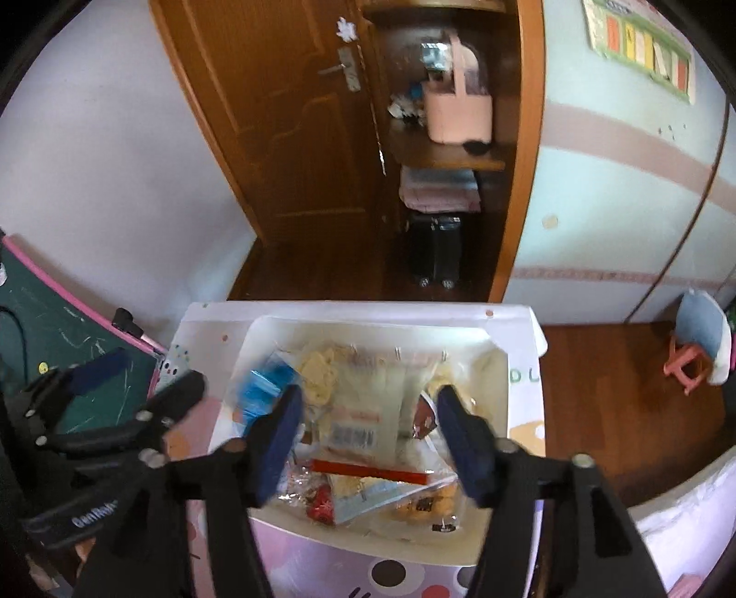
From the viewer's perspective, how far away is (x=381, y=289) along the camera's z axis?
1325 millimetres

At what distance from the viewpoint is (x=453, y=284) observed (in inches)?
48.65

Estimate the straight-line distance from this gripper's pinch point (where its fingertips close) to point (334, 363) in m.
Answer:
0.220

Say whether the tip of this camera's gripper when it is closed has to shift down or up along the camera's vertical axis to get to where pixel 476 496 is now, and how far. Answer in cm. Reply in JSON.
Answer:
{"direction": "down", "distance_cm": 1.7}

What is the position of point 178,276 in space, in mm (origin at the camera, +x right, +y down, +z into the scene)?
(-854, -182, 1040)

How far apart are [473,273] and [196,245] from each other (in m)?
1.277

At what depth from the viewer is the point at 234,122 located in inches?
38.93

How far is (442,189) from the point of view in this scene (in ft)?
2.949

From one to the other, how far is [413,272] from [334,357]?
0.975 meters

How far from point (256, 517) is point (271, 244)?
5.473ft

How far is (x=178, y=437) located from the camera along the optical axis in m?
0.368

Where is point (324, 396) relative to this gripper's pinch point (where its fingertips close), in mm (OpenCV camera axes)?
(-54, 58, 194)

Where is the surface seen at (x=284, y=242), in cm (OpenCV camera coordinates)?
(-52.5, -46.4, 164.9)

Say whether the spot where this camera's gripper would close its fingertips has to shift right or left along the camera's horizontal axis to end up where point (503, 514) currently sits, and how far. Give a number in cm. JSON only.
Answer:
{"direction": "right", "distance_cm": 3.2}

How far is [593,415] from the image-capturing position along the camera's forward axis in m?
0.810

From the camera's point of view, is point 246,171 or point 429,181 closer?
point 429,181

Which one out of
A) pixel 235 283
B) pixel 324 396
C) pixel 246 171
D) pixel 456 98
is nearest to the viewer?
pixel 324 396

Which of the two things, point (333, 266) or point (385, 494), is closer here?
point (385, 494)

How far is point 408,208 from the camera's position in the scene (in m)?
0.981

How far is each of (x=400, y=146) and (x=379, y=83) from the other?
1.521ft

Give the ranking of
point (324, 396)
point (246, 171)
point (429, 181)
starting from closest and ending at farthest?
point (324, 396) → point (429, 181) → point (246, 171)

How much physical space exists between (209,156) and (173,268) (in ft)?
2.045

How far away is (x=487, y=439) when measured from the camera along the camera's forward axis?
80 millimetres

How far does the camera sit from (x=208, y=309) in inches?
20.31

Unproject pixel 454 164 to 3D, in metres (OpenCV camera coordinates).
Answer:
(0.211, -0.377, 0.602)

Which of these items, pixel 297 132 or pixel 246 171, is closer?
pixel 297 132

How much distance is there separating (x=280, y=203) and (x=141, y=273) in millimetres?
838
